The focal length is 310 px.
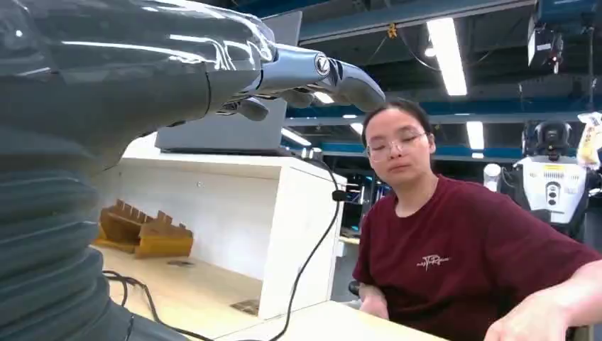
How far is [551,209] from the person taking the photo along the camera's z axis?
1650mm

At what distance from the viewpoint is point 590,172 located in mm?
1625

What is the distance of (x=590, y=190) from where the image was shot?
1627 mm

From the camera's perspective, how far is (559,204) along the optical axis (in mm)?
1637

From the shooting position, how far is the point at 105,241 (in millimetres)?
777

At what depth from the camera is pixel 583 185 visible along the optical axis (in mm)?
1607

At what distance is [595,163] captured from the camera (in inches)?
64.73

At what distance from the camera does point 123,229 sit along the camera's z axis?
77.1 centimetres
